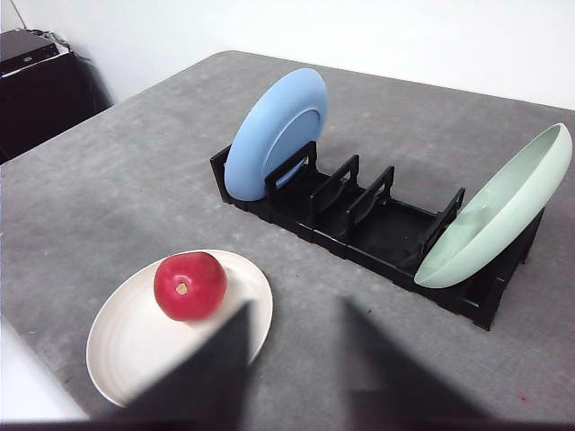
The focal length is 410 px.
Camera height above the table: 38.9 centimetres
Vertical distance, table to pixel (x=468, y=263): 11.5 centimetres
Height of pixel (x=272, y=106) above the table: 17.4 centimetres
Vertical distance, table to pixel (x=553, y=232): 0.0 centimetres
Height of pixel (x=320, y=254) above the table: 0.0 centimetres
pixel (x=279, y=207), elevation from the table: 2.0 centimetres
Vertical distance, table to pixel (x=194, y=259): 7.7 centimetres
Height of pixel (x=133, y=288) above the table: 1.5 centimetres
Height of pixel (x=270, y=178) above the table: 7.3 centimetres
